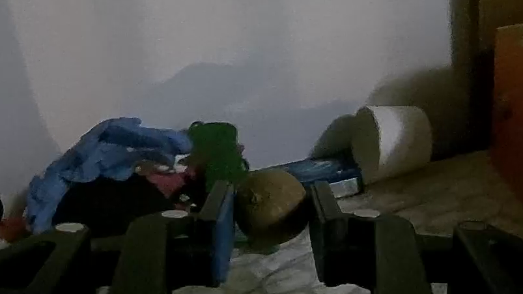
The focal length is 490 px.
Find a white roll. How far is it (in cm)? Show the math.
Location: (389, 135)
Edges: (391, 105), (391, 176)
Size in pixels = 176 - 105 = 71 px
Actual size ~ 4.7 cm
Depth = focal length * actual size / size in pixels = 490 * 4.7 / 71 = 32.4 cm
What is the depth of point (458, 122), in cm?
36.8
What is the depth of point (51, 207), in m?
0.26
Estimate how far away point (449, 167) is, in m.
0.33
